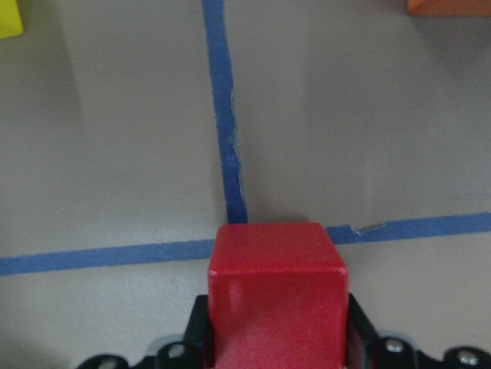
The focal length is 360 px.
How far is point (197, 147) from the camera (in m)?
0.17
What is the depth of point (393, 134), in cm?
16.4
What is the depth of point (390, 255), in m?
0.18
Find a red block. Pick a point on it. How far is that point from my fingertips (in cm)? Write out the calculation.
Where the fingertips would meet: pixel (273, 313), depth ≈ 16.0 cm
Red block: pixel (278, 276), depth ≈ 12.4 cm
Ahead = object depth − fingertip depth = 12.4 − 16.0 = -3.6 cm
Right of the fingertips ≈ -0.1 cm
Down from the fingertips ≈ -2.6 cm
Straight-line distance = √(ahead² + right² + down²) = √((-3.6)² + (-0.1)² + (-2.6)²) = 4.4 cm
